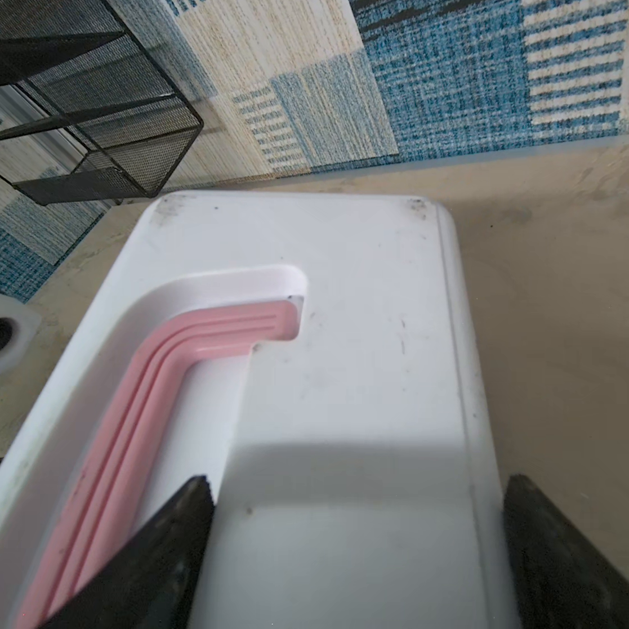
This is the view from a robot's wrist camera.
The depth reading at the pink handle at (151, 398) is thirteen centimetres.
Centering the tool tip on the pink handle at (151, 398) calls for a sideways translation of seven centimetres left.
